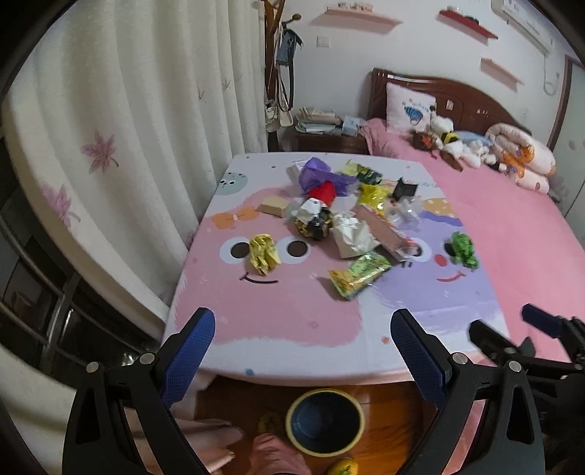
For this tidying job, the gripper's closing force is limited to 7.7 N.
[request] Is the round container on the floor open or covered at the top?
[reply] Open at the top
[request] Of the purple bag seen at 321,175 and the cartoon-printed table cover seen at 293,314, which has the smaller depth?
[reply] the cartoon-printed table cover
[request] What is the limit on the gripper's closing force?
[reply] 7.7 N
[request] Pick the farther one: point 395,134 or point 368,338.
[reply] point 395,134
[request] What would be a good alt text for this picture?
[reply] A black gripper hovers in a bedroom before a printed table scattered with small colourful items.
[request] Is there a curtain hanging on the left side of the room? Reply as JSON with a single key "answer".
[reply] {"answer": "yes"}
